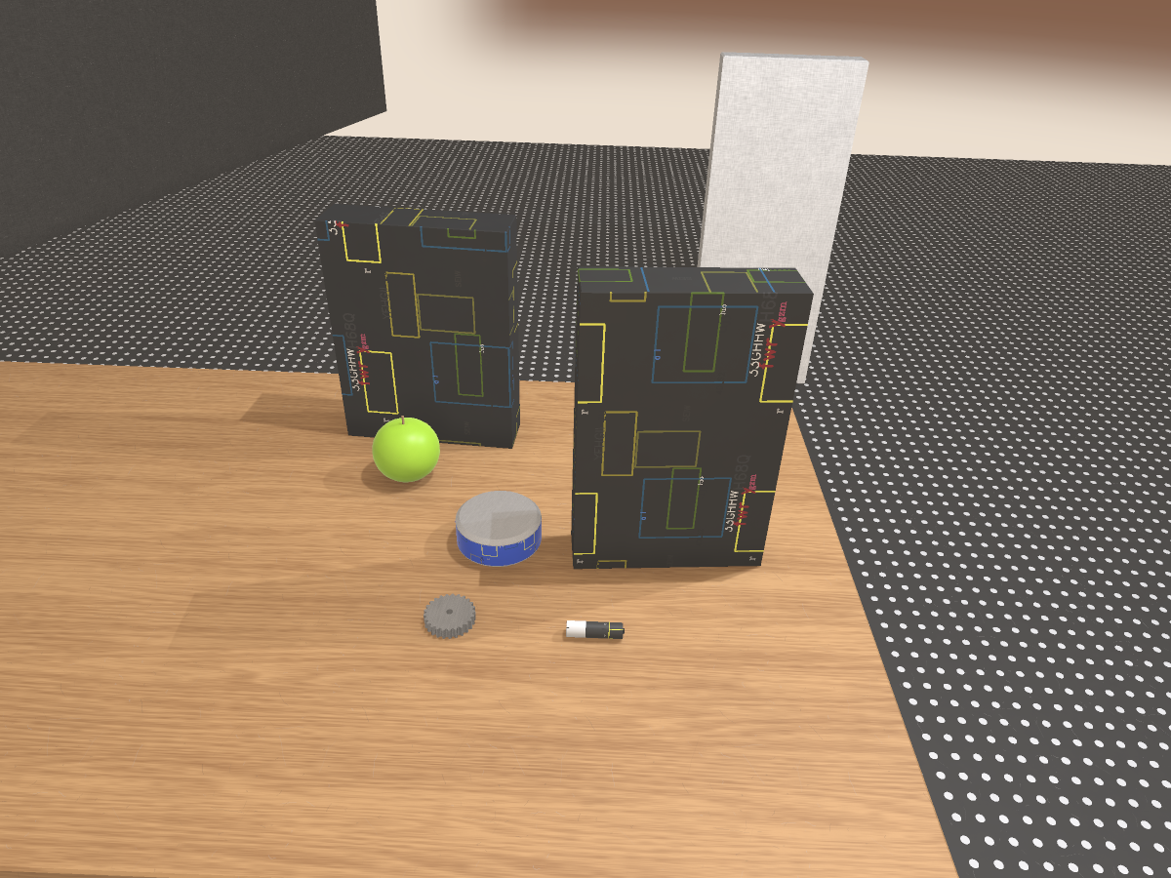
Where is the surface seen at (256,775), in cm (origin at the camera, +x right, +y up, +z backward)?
(-24.3, -24.8, -60.7)

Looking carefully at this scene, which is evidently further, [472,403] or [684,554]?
[472,403]

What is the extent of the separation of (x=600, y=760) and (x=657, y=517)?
0.231m

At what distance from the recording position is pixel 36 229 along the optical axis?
11.271 feet

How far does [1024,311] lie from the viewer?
3.158 m

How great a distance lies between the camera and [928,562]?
1.936 meters

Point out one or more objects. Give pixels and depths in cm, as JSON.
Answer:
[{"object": "battery", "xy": [594, 629], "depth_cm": 72.0}, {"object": "gear", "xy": [449, 616], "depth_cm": 73.2}]

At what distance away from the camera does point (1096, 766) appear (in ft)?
4.877

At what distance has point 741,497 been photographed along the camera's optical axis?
763 millimetres

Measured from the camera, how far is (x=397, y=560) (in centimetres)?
80.5

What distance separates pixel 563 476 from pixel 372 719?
361 millimetres

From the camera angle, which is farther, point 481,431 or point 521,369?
point 521,369

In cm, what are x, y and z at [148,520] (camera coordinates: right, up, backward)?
(-44.9, -8.4, -84.5)

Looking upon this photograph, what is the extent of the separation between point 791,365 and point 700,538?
0.197 m

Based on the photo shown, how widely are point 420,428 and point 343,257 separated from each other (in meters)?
0.196

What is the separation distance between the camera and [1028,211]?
165.81 inches

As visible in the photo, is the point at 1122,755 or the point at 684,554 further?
the point at 1122,755

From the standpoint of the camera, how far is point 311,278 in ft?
10.603
